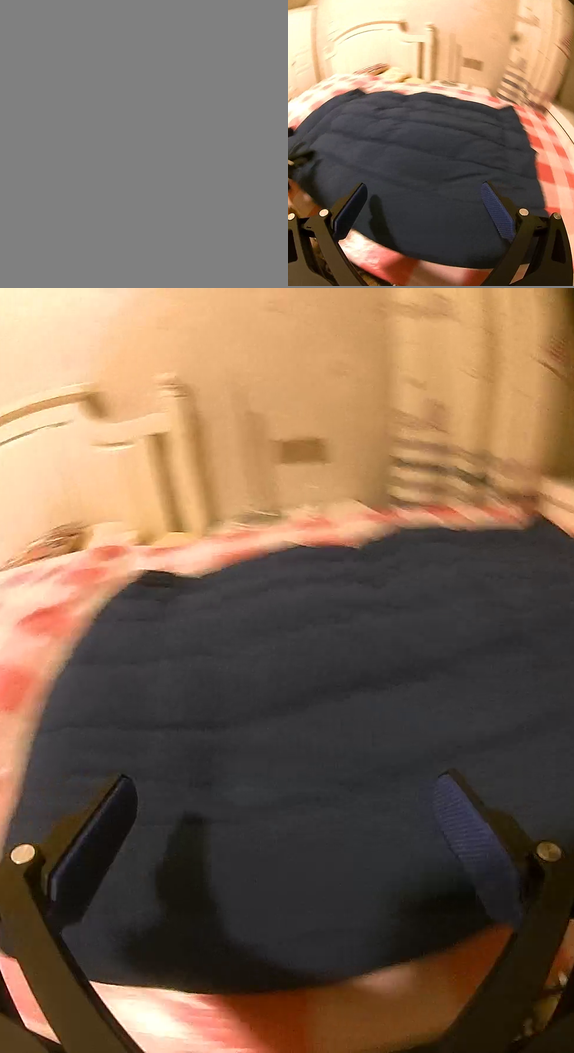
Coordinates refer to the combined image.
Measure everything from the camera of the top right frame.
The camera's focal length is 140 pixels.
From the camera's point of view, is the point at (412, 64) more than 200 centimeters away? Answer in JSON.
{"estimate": false}
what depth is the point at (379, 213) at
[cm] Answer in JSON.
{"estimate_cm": 12.8}
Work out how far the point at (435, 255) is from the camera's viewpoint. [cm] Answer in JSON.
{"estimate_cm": 10.0}
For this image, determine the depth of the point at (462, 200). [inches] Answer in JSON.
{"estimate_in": 5.9}
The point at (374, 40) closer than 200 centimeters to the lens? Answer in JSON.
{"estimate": true}
